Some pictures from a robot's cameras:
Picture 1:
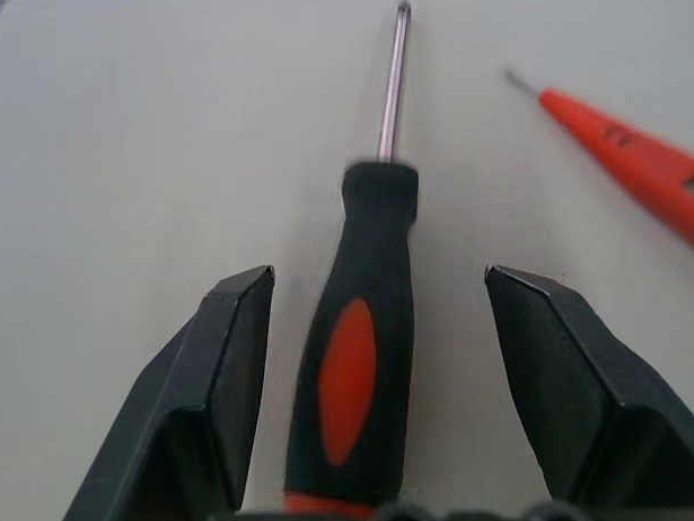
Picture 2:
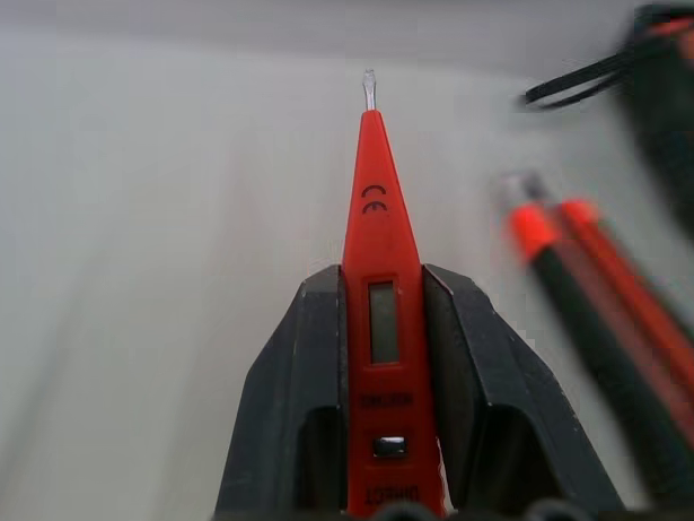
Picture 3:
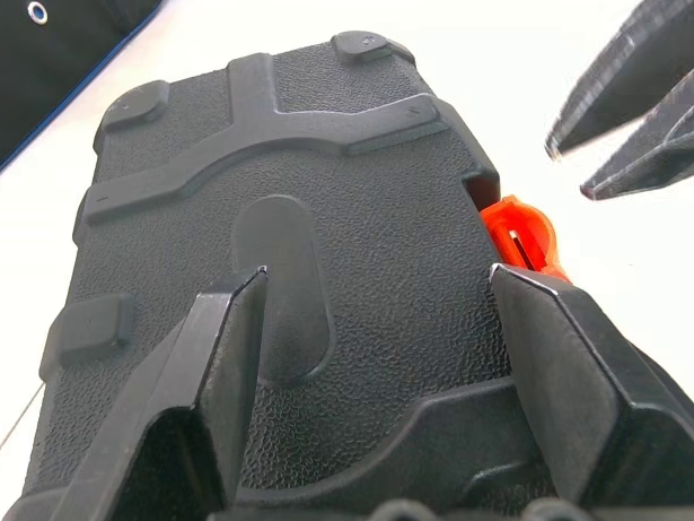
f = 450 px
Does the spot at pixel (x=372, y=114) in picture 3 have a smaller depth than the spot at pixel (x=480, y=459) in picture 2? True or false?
false
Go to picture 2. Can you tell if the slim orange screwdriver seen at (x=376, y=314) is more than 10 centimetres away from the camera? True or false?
false
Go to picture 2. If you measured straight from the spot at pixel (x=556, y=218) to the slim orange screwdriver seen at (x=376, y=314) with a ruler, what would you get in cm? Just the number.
11.6
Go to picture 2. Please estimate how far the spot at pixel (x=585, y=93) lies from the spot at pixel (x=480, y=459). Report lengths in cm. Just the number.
20.0
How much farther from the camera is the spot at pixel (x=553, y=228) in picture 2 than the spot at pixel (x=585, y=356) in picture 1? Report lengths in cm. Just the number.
10.0
